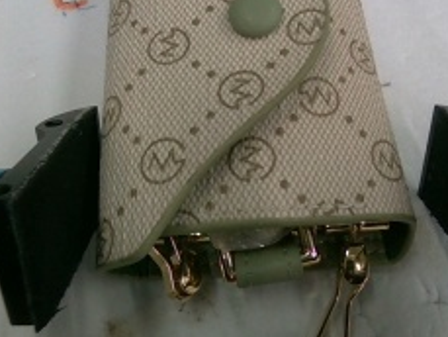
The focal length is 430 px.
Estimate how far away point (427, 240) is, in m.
0.10
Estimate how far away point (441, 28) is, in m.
0.12
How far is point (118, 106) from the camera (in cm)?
8.0
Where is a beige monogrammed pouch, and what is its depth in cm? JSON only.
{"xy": [249, 144], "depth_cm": 7.5}
